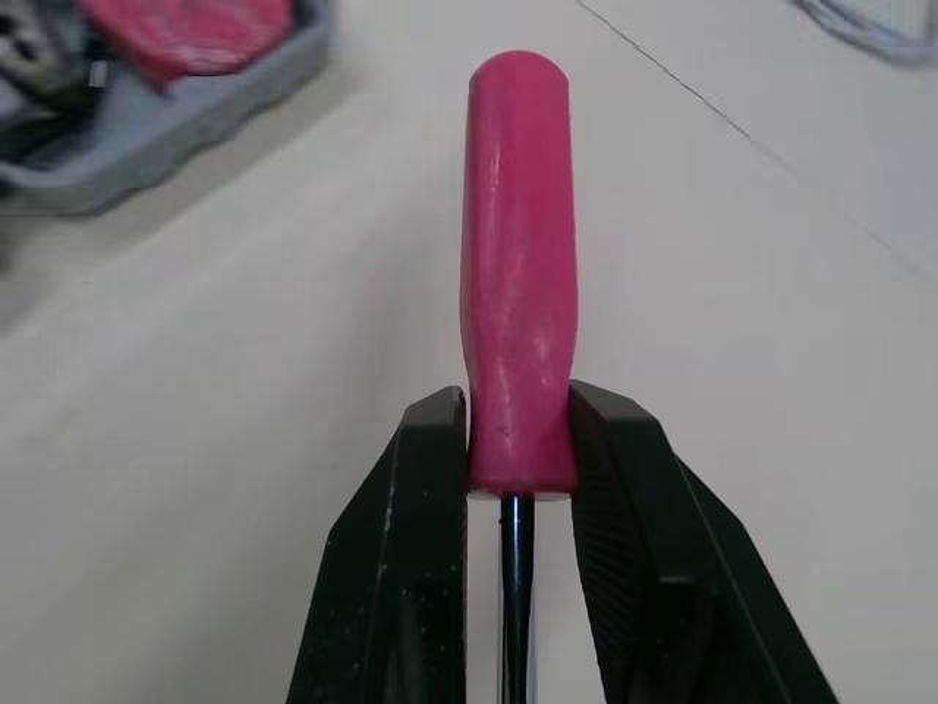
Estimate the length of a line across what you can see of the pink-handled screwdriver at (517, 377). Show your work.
True size ≈ 1.7 cm
Opposite edges: (469, 377), (569, 377)
Size in pixels = 569 − 469 = 100 px
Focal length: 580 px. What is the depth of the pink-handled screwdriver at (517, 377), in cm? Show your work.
Distance from the camera = focal length × true size / size in pixels = 580 × 1.7 / 100 = 9.9 cm
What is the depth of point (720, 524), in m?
0.064
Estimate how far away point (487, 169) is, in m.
0.106
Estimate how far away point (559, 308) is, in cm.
9.9
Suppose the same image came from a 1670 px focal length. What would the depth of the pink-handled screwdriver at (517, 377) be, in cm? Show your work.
Distance from the camera = focal length × true size / size in pixels = 1670 × 1.7 / 100 = 28.4 cm
